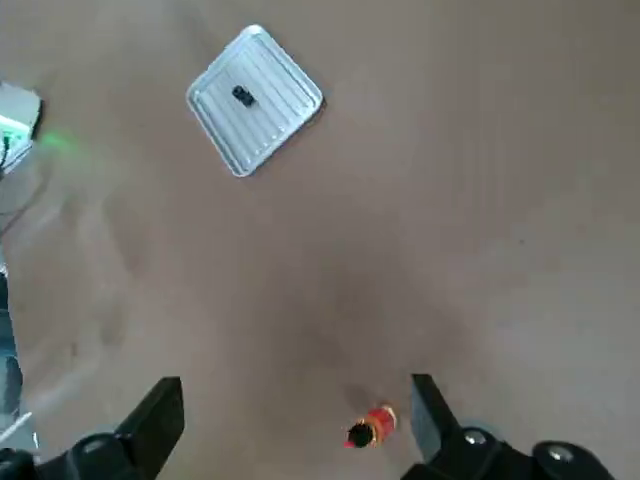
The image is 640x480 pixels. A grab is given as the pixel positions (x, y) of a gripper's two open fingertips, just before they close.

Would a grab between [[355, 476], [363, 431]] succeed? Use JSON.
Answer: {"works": false, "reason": "finger_hits_object"}

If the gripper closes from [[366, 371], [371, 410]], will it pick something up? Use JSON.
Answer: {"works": false, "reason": "misses"}

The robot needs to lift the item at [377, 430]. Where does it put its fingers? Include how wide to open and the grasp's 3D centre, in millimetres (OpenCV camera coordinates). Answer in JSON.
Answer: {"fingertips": [[359, 408], [386, 451]], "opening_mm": 50, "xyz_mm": [56, 204, 417]}

